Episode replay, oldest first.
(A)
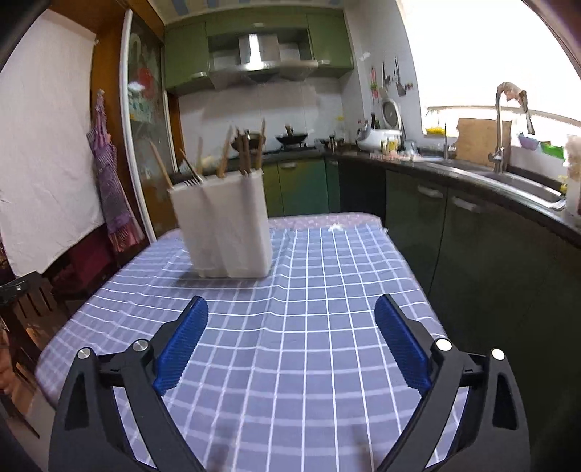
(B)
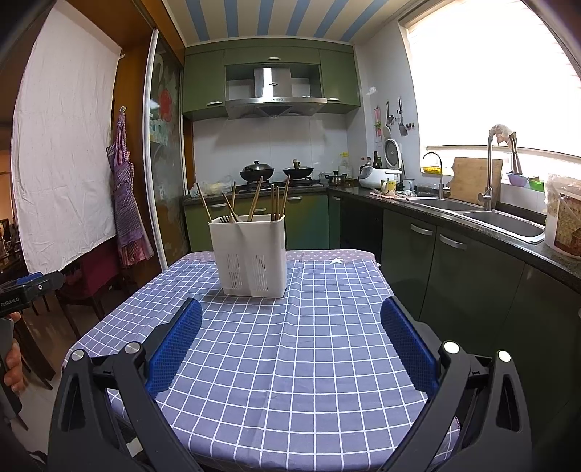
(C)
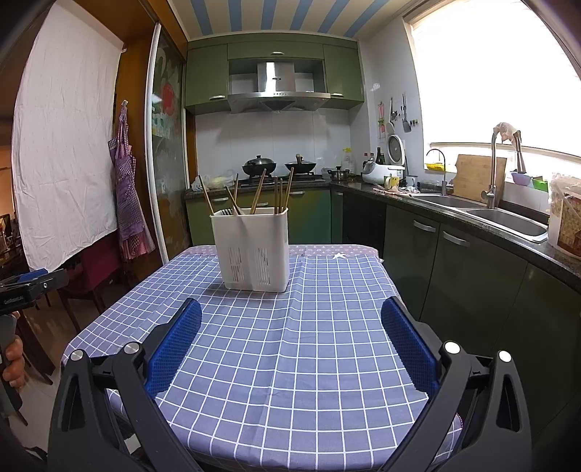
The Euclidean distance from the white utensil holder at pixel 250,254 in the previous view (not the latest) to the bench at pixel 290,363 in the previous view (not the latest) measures 212 millimeters.
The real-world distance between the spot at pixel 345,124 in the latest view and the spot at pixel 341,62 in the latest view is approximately 763 millimeters.
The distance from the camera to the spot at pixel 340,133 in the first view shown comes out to 2141 millimeters.
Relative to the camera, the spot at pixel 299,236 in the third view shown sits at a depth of 2029 millimeters.
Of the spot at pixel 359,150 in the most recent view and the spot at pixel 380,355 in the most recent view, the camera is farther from the spot at pixel 359,150 in the most recent view.
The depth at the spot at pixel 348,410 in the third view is 184 millimeters.
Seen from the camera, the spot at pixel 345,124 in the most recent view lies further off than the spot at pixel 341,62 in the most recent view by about 599 millimeters.
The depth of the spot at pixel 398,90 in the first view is 1281 millimeters.
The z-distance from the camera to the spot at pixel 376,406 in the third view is 182 millimeters.
